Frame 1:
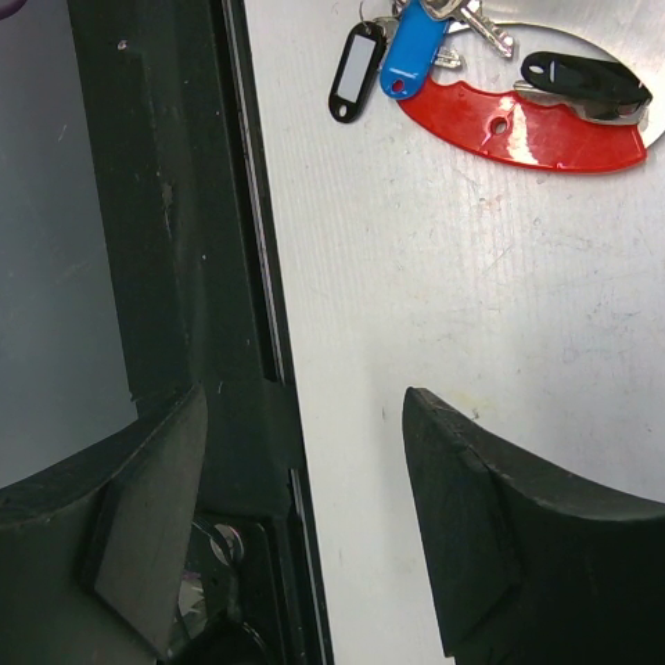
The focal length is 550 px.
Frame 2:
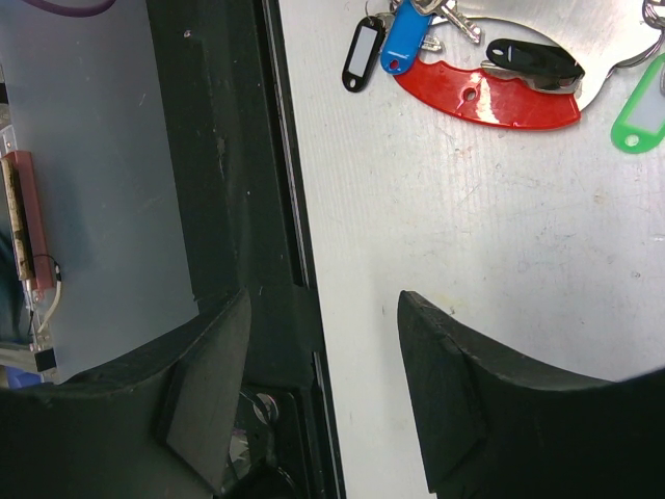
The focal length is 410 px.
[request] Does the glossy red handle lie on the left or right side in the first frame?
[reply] right
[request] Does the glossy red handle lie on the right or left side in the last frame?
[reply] right
